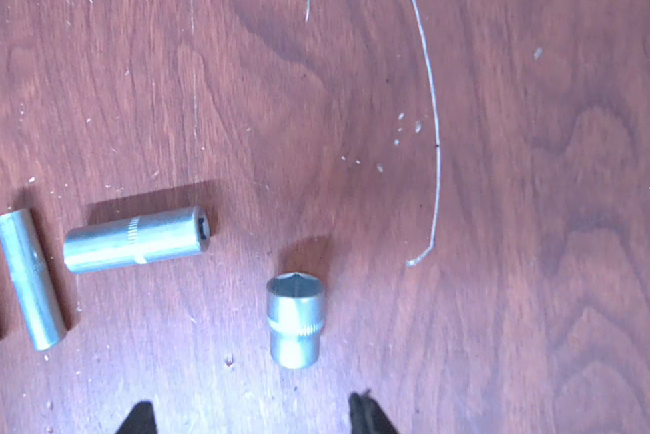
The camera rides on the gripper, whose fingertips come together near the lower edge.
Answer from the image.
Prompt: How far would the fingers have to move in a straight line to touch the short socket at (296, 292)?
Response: 0.04 metres

